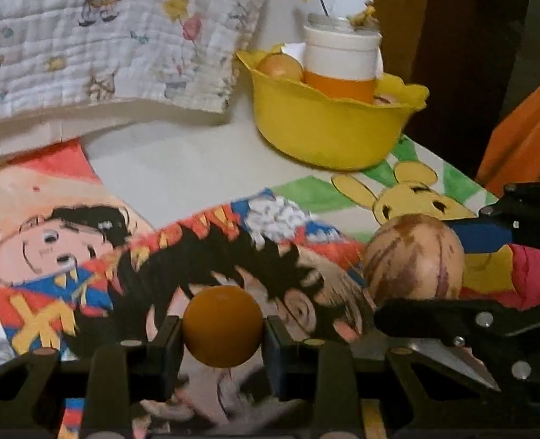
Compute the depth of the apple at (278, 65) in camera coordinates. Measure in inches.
16.1 in
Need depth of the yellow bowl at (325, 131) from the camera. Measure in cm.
38.7 cm
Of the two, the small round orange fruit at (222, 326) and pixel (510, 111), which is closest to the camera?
the small round orange fruit at (222, 326)
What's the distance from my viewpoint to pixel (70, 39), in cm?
28.7 cm
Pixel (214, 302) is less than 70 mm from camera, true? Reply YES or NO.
NO
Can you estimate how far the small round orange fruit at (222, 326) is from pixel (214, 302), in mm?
10 mm
